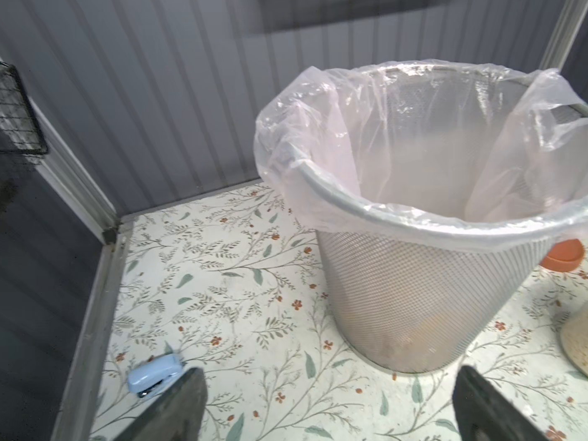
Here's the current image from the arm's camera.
A string stretched from the spot at (374, 159) to the spot at (246, 154) would measure 15.0 inches.
A string stretched from the spot at (554, 114) to the spot at (96, 377) would measure 24.7 inches.
A string stretched from the spot at (549, 388) to the spot at (535, 287) would measure 5.6 inches.
Comparing the spot at (246, 154) with the spot at (549, 388), the object at greater depth is the spot at (246, 154).
Measured from the camera, the spot at (554, 114) is 8.5 inches away.
From where the picture was taken, the spot at (535, 287) is about 15.4 inches away.
